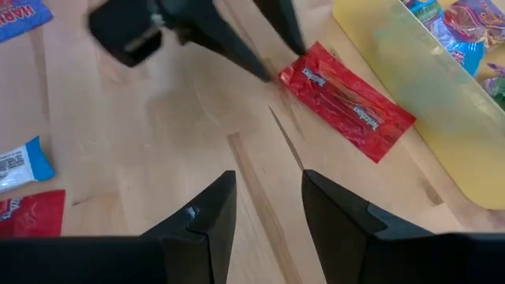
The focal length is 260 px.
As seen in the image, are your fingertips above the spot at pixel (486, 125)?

no

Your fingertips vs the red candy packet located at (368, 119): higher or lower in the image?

lower

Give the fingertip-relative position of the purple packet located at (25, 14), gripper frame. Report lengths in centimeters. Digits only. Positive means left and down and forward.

[+23.8, -8.4, +18.9]

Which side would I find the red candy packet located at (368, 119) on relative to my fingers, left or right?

right

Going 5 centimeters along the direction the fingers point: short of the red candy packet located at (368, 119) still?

yes

